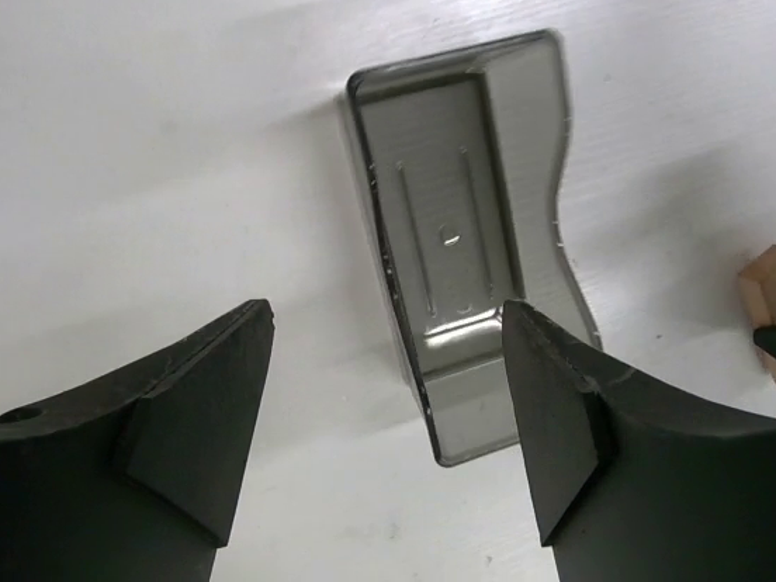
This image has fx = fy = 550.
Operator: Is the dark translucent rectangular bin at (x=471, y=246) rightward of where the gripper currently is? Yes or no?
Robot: Yes.
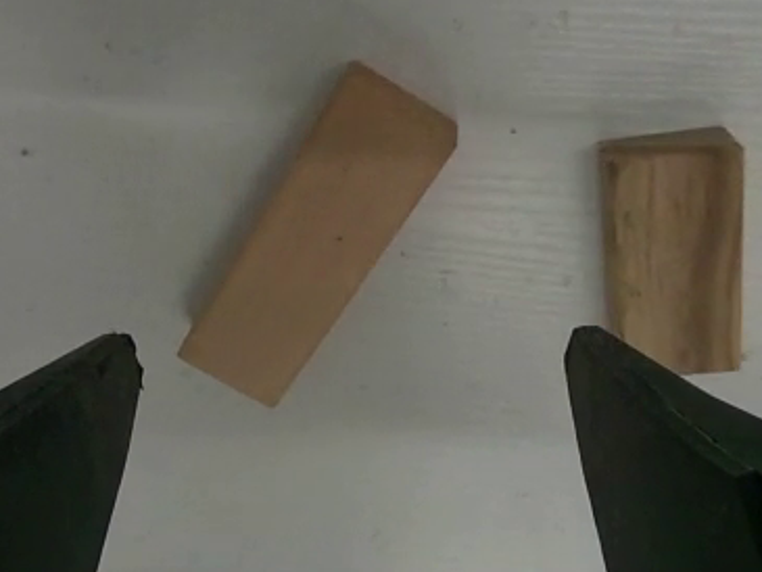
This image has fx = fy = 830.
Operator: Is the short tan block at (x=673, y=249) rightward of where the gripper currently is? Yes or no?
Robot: Yes.
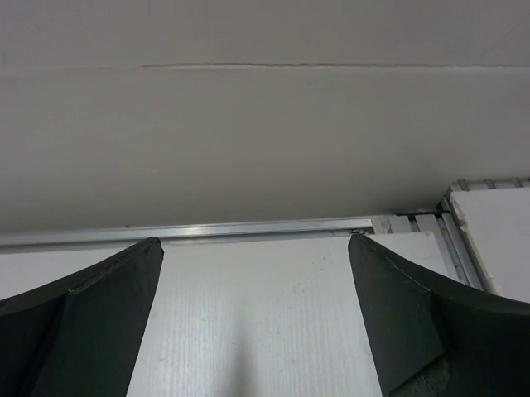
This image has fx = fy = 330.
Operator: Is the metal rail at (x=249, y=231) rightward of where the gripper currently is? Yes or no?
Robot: No.
